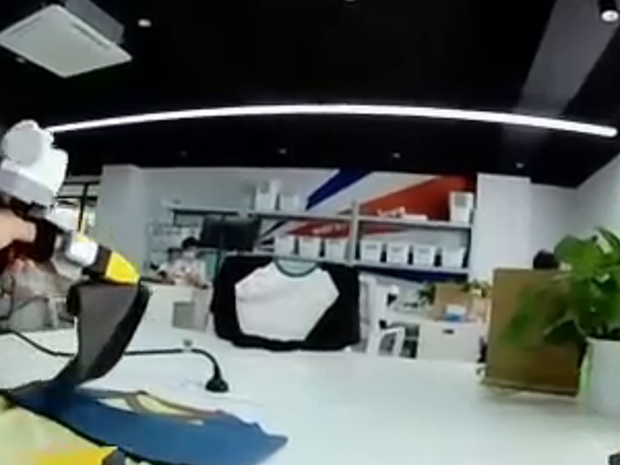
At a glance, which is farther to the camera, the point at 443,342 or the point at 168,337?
the point at 443,342

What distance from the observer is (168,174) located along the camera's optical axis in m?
6.35

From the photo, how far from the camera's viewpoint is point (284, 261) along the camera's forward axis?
141.1 cm

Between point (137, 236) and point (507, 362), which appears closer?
point (507, 362)

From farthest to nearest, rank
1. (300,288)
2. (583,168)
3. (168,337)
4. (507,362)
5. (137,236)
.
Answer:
(137,236) > (583,168) > (300,288) > (168,337) > (507,362)

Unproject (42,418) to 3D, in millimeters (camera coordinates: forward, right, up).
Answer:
(380, -300, -193)

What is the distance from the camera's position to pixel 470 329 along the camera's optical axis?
109.96 inches

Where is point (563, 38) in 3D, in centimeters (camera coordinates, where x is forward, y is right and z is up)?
(247.2, 171.8, 141.4)

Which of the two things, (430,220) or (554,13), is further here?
(430,220)

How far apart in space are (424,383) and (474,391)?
0.11 metres

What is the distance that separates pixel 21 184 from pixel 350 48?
355.2cm

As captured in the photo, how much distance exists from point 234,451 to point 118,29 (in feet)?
11.64

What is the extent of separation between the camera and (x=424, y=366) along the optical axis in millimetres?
1014

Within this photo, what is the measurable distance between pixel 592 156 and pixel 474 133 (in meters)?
1.46

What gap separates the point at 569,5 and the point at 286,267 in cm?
237.2

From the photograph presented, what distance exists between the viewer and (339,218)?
5.51 meters

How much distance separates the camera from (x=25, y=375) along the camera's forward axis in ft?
1.74

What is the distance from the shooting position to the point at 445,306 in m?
3.00

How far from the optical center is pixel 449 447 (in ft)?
1.49

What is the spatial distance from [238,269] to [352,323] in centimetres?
41.4

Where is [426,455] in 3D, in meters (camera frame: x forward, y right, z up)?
(0.427, 0.125, -0.248)

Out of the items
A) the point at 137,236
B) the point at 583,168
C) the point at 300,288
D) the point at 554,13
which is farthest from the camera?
the point at 137,236

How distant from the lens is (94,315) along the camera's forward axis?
1.329 ft
